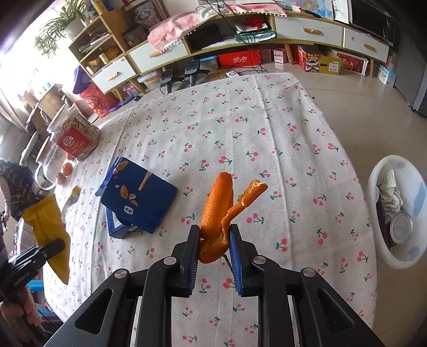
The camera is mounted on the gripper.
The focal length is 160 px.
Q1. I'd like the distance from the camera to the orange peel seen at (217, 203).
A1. About 12.0cm

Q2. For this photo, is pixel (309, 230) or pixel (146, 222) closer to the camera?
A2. Pixel (309, 230)

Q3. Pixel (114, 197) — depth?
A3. About 18.6cm

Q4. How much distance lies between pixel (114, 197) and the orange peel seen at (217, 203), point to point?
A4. About 14.9cm

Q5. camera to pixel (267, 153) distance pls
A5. About 20.1cm

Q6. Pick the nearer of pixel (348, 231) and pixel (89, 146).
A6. Pixel (348, 231)

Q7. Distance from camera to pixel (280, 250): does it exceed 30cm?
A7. No

